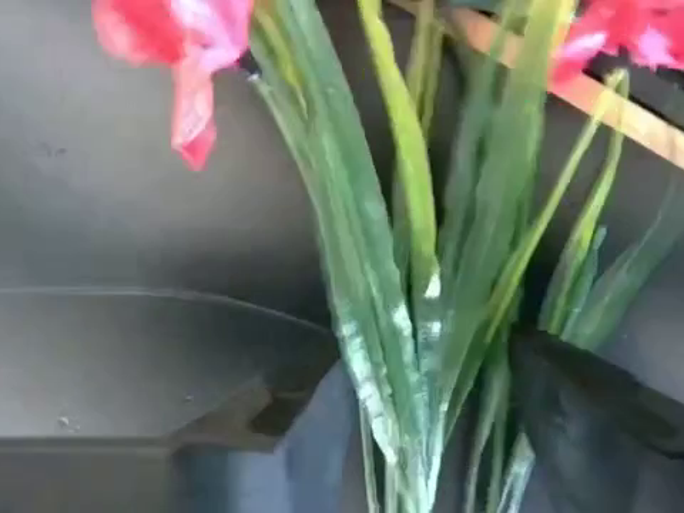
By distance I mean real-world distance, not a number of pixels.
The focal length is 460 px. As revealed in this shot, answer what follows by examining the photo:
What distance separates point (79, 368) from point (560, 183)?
0.398ft

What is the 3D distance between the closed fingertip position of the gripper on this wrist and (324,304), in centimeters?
2.8

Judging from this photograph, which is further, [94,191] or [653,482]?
[94,191]

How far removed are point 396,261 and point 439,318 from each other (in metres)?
0.015

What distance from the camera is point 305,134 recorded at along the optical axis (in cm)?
9.6

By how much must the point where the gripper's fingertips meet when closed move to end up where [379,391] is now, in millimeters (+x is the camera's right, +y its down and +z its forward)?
(-14, 9, -8)

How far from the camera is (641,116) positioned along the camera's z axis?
0.097m

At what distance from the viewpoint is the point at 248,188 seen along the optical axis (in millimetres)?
109

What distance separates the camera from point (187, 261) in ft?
0.369

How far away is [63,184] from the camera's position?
11.2 centimetres

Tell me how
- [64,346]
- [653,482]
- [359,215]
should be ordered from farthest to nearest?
1. [64,346]
2. [359,215]
3. [653,482]

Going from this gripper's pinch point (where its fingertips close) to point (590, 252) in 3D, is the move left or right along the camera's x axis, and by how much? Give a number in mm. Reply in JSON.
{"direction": "right", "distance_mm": 35}

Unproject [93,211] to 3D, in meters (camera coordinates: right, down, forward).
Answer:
(-0.057, -0.010, 0.112)

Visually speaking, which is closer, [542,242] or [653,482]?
[653,482]

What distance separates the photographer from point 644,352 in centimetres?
10.7

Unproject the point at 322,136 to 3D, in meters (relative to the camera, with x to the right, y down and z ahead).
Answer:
(-0.004, -0.024, 0.094)

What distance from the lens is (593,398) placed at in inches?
2.57

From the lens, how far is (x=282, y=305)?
112 millimetres

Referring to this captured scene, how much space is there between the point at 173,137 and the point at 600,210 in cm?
9.8

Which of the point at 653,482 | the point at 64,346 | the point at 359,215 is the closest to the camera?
the point at 653,482

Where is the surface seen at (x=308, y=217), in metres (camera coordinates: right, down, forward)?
(-0.007, -0.009, 0.107)

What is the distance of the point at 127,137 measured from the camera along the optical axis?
109 mm

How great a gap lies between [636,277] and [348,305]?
0.069 m

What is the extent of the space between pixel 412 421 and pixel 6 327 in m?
0.098

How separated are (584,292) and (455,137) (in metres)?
0.047

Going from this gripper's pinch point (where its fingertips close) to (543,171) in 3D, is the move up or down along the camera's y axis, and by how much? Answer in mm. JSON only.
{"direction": "up", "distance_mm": 39}
